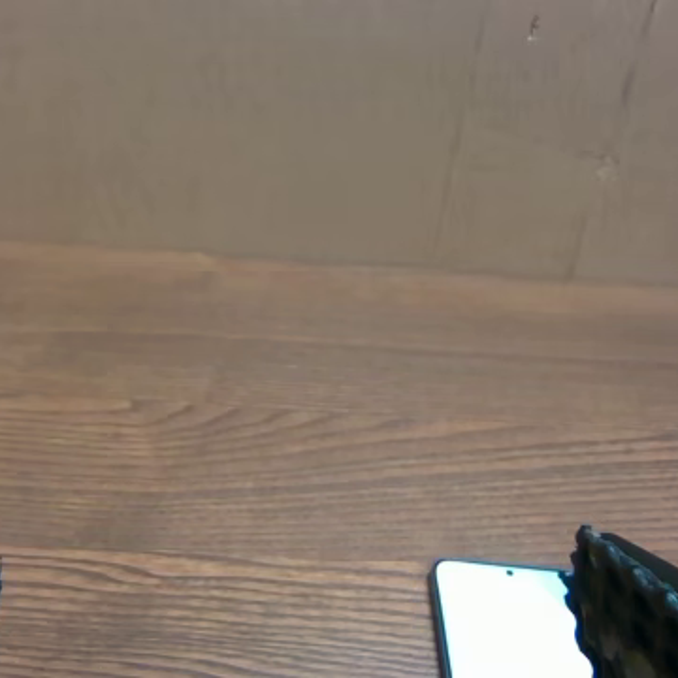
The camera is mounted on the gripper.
distance from fingertips to the phone at [503, 614]: 230 millimeters
